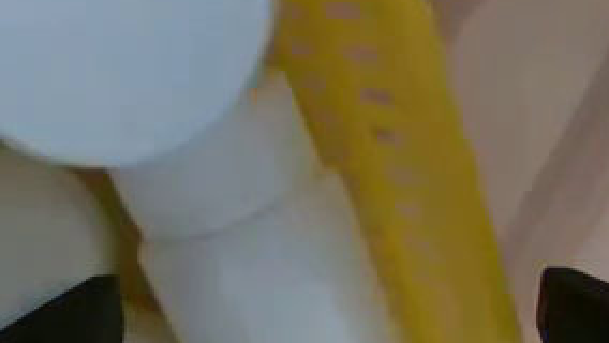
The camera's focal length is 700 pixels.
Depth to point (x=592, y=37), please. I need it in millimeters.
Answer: about 172 mm
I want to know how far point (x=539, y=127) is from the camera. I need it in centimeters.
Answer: about 17.4 cm
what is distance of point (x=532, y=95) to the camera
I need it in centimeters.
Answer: about 17.2 cm
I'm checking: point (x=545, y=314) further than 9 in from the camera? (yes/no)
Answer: no
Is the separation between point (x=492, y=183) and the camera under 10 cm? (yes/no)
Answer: no
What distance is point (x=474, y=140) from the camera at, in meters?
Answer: about 0.171 m
